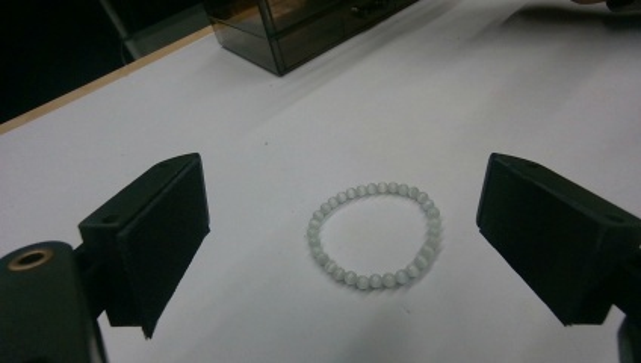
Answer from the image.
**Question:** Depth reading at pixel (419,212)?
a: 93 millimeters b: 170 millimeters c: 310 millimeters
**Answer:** b: 170 millimeters

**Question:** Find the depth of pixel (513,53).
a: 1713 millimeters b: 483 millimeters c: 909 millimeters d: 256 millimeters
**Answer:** d: 256 millimeters

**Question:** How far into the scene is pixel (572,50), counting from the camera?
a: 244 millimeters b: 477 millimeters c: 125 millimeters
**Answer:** a: 244 millimeters

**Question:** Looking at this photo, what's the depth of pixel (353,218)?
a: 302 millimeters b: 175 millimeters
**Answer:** b: 175 millimeters

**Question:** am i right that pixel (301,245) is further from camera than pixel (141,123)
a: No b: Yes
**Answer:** a: No

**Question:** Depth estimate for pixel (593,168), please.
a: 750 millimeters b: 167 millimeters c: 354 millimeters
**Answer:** b: 167 millimeters

